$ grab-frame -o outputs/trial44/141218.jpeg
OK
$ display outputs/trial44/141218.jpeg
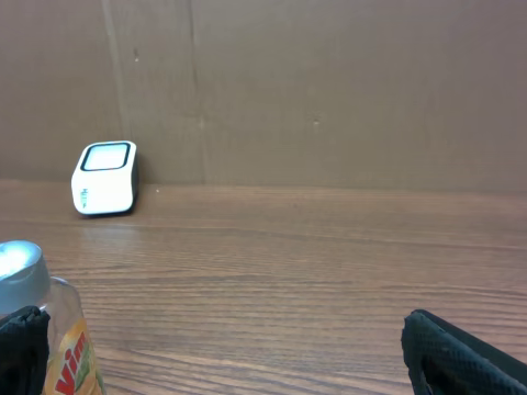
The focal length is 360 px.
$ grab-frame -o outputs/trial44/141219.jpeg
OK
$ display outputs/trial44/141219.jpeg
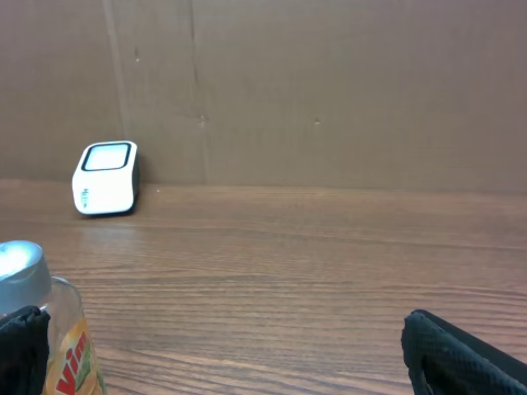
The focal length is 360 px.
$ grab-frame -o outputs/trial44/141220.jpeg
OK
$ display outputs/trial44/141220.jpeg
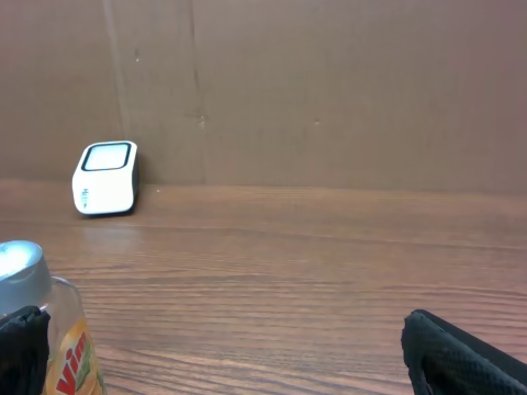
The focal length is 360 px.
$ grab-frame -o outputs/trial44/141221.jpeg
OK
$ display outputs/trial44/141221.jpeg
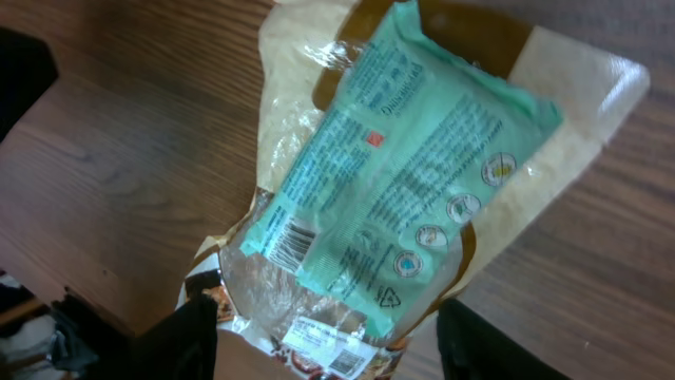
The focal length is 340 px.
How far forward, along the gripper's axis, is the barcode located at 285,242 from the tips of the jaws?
2 inches more.

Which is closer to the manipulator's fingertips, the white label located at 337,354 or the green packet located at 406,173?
My pick is the green packet.

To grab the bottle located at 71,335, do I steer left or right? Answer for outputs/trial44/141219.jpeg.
left

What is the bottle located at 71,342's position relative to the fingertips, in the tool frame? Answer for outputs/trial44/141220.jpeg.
The move is 4 inches to the left, 3 inches down and 3 inches forward.

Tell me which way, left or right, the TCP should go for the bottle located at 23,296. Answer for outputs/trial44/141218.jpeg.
Hmm, left.

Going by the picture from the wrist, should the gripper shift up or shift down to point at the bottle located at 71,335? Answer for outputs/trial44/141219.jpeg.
Looks like down.

